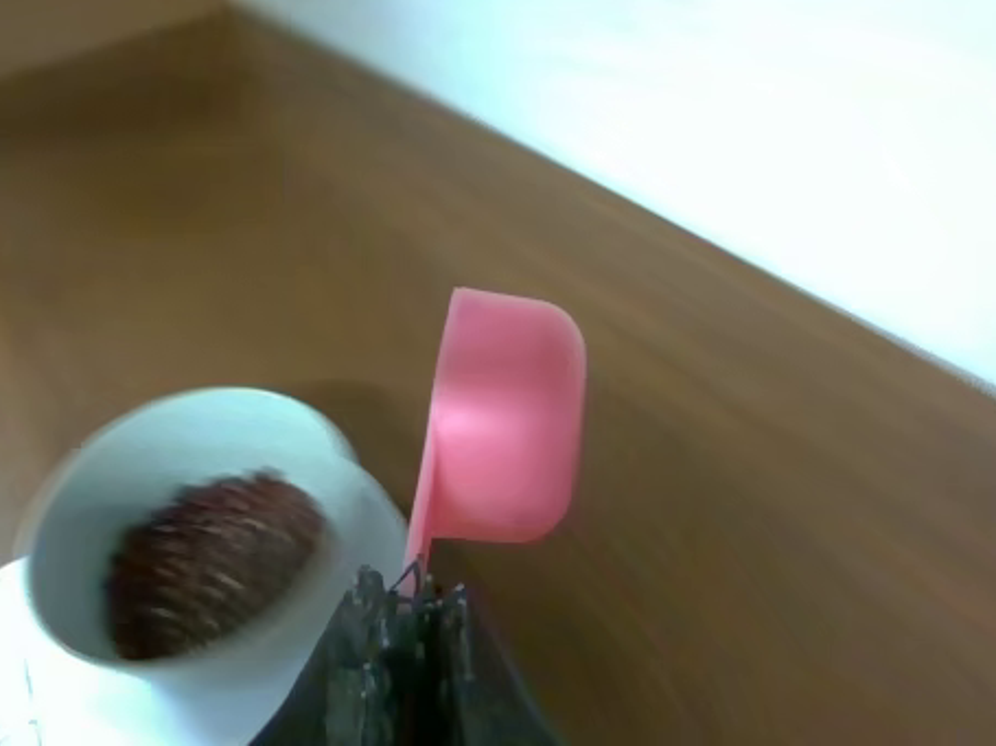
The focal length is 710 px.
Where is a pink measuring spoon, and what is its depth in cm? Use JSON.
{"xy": [498, 480], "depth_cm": 11.7}
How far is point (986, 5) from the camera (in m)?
0.303
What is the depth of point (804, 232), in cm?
42.3
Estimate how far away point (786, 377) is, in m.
0.392
